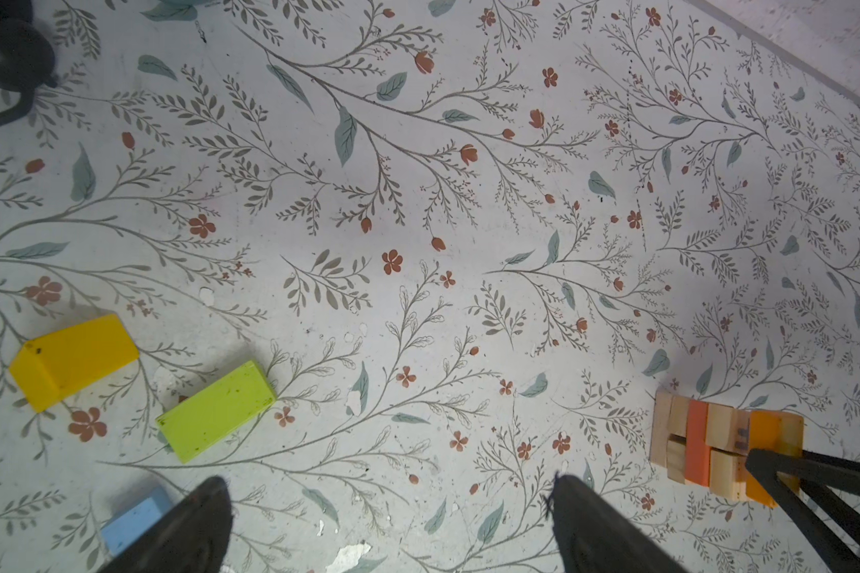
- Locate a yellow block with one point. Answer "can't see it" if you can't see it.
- (74, 358)
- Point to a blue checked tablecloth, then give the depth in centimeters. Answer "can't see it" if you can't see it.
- can't see it
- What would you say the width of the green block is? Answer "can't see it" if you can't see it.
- 3.0cm.
